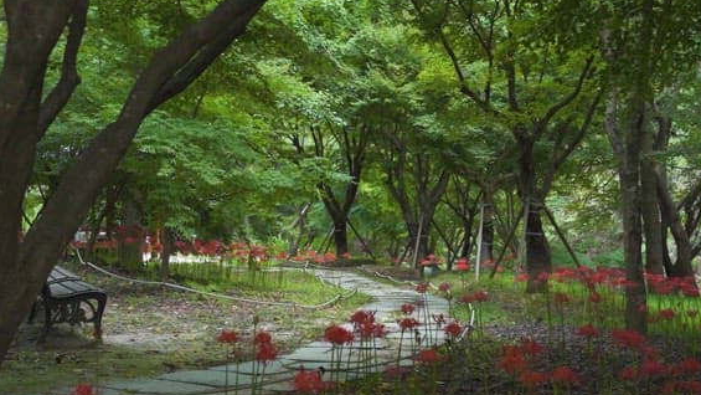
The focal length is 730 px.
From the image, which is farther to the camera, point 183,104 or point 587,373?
point 183,104

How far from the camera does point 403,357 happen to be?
19.6 feet

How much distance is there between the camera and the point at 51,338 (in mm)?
6652

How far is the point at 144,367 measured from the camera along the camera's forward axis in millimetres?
5711

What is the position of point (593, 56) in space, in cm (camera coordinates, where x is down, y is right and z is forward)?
(-174, 300, 903)

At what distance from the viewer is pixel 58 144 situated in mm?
10568

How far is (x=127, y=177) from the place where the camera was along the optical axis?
457 inches

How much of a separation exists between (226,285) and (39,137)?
378 inches

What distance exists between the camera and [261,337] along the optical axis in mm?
3480

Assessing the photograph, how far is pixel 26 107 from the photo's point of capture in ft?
9.57

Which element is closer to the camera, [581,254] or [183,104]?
[183,104]

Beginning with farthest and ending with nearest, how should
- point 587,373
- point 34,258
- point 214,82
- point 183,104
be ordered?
1. point 183,104
2. point 214,82
3. point 587,373
4. point 34,258

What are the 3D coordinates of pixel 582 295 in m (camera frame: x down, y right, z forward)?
(1.37, 3.26, 10.24)

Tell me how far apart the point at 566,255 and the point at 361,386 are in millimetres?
15887

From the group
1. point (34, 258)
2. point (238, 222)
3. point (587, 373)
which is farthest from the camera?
point (238, 222)

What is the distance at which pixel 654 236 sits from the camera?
11644mm

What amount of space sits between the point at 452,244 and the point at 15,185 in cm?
2439

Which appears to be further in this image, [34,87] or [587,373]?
[587,373]

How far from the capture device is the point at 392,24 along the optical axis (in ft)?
50.6

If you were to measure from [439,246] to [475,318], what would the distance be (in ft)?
74.6

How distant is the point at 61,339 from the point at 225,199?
5.78m

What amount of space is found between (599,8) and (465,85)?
16.9ft

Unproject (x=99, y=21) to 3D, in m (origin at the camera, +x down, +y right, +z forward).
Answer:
(-1.86, -2.66, 7.80)
